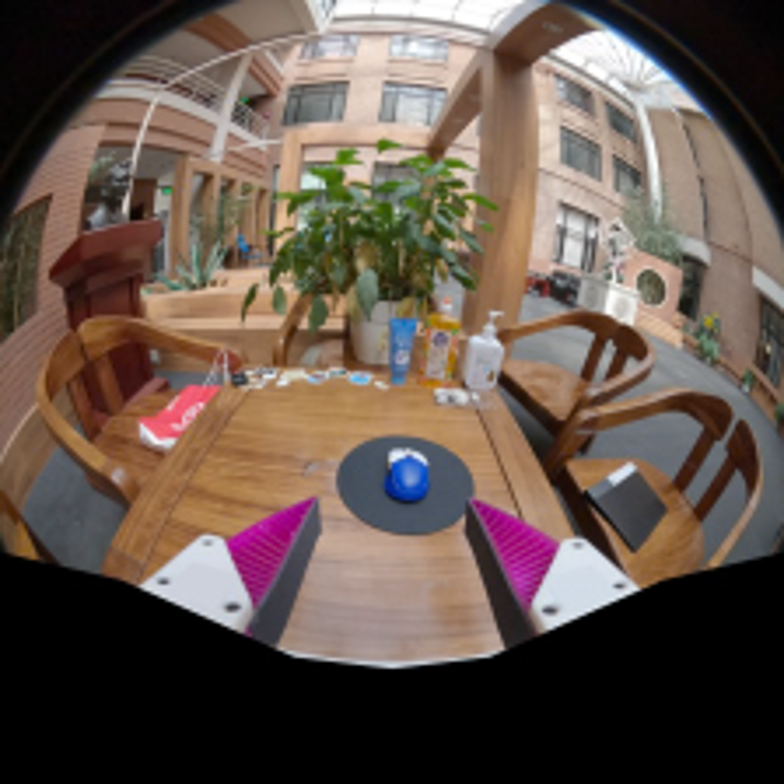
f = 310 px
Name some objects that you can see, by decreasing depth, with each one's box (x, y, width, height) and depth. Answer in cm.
white statue: [602, 217, 35, 67]; 433.3 cm
wooden chair: [273, 294, 73, 74]; 134.2 cm
wooden chair: [497, 308, 157, 130]; 114.5 cm
yellow liquid bottle: [416, 298, 46, 90]; 71.9 cm
white pump bottle: [462, 312, 42, 80]; 70.8 cm
blue squeeze tube: [388, 318, 28, 67]; 69.5 cm
red paper bag: [140, 385, 80, 67]; 63.6 cm
black notebook: [584, 462, 81, 88]; 60.8 cm
round black mat: [336, 434, 136, 102]; 45.2 cm
blue computer mouse: [385, 448, 45, 52]; 41.7 cm

